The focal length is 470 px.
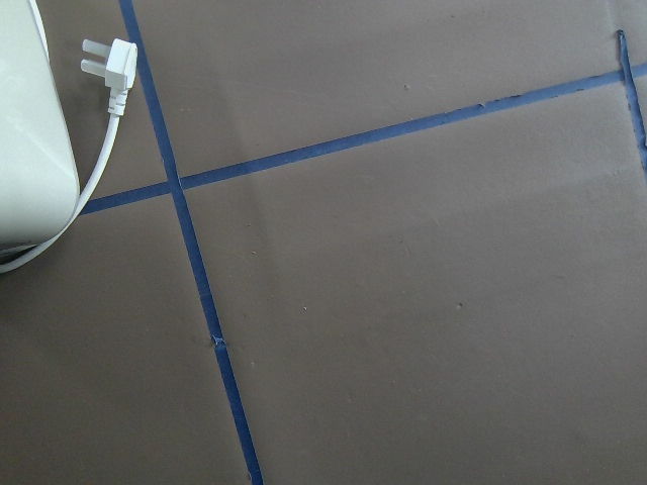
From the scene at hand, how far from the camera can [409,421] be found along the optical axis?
15.86 inches

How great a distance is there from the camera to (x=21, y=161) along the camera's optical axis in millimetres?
281

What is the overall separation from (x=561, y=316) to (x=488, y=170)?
143mm

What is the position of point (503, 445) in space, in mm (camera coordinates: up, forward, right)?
(-174, 410, 157)

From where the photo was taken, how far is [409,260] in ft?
1.310

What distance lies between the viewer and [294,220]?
39.1 centimetres

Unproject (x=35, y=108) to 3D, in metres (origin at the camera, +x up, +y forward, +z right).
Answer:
(0.091, 0.313, -0.192)

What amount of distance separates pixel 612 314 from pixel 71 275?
461 millimetres

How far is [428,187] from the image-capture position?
1.308ft

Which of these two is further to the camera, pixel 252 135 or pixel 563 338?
pixel 563 338

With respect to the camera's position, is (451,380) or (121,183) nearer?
(121,183)

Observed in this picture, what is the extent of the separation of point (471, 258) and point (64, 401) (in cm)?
35.7

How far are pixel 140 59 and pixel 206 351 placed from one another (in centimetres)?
24.3

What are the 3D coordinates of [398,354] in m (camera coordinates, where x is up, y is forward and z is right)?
(-0.093, 0.401, 0.064)

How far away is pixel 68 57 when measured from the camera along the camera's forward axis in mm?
372

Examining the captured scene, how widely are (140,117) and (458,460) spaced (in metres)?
0.393

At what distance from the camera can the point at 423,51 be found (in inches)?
15.55

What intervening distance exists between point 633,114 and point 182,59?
38.8cm

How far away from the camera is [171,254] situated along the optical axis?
1.260 feet

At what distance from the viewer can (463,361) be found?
0.405 m
